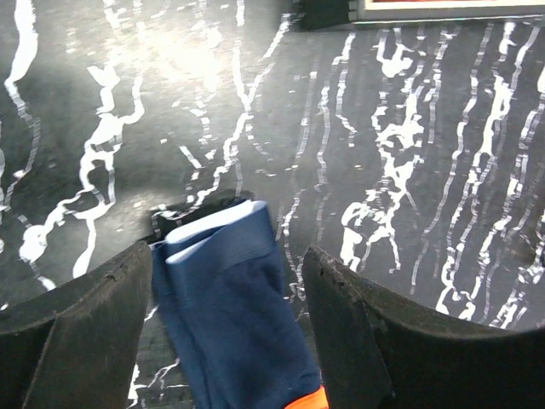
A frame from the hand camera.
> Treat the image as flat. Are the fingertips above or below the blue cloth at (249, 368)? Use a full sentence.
The fingertips appear above the blue cloth at (249, 368) in the image.
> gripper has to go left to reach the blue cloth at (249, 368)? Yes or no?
No
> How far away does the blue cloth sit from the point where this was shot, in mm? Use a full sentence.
The image puts the blue cloth at a depth of 262 mm.
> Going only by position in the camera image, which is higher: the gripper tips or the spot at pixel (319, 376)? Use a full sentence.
The gripper tips are higher in the camera image.
